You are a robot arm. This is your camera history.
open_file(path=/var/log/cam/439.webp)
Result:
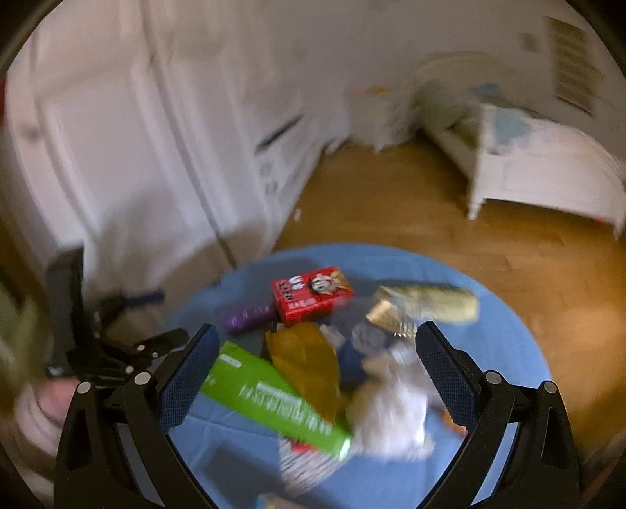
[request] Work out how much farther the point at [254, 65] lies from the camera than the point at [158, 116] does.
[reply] The extra depth of the point at [254, 65] over the point at [158, 116] is 411mm.
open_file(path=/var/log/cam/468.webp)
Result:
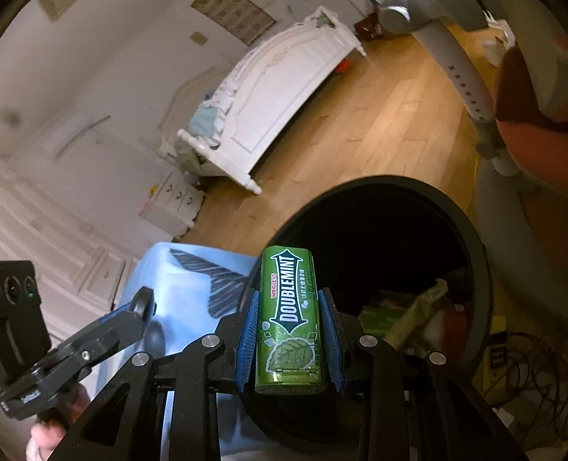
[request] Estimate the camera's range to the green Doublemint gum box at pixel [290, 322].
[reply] Seen from the camera, the green Doublemint gum box at pixel [290, 322] lies at a depth of 110mm.
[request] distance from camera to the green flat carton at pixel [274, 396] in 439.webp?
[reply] From where the picture was taken, the green flat carton at pixel [274, 396] in 439.webp is about 189mm away.
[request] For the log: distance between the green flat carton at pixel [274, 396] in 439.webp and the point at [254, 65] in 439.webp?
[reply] In the real scene, the green flat carton at pixel [274, 396] in 439.webp and the point at [254, 65] in 439.webp are separated by 1287mm, point to point.
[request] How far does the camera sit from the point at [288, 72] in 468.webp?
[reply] The distance from the camera to the point at [288, 72] in 468.webp is 1580mm.
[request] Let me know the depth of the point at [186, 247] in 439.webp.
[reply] Looking through the camera, the point at [186, 247] in 439.webp is about 641mm away.
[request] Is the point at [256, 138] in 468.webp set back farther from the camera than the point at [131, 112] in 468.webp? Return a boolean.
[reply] False
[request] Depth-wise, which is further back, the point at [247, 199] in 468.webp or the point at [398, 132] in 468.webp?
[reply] Given the point at [247, 199] in 468.webp and the point at [398, 132] in 468.webp, the farther one from the lens is the point at [247, 199] in 468.webp.
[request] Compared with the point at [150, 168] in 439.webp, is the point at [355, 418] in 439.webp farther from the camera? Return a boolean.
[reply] False
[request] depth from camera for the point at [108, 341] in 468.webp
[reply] The point at [108, 341] in 468.webp is at a depth of 97mm.
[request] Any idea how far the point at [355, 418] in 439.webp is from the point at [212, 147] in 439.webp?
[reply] The distance from the point at [355, 418] in 439.webp to the point at [212, 147] in 439.webp is 823mm.
